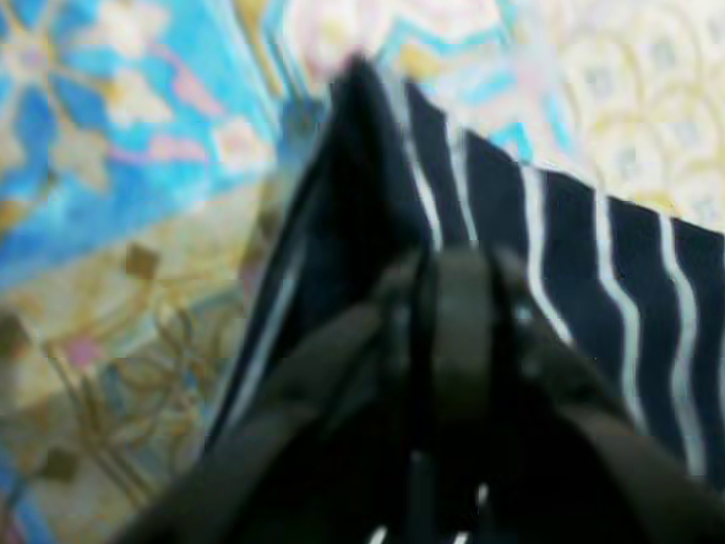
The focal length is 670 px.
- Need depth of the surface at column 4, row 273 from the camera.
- 17 centimeters
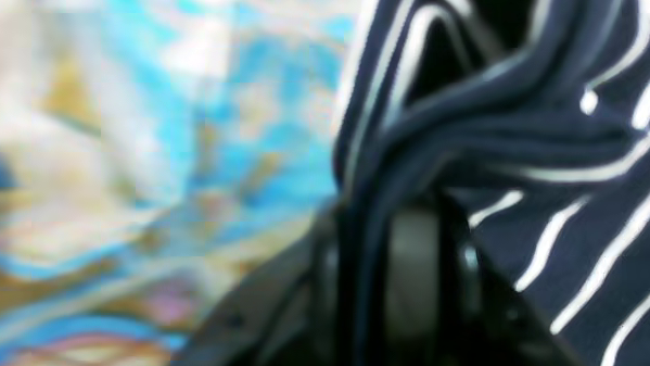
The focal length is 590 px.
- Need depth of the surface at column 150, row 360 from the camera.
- 15 centimeters
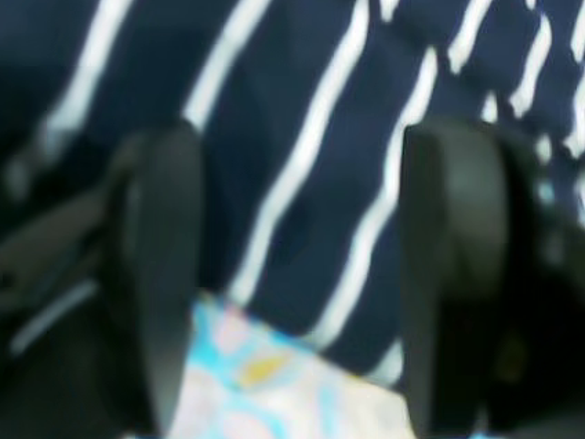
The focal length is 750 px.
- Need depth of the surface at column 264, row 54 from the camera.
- 19 centimeters
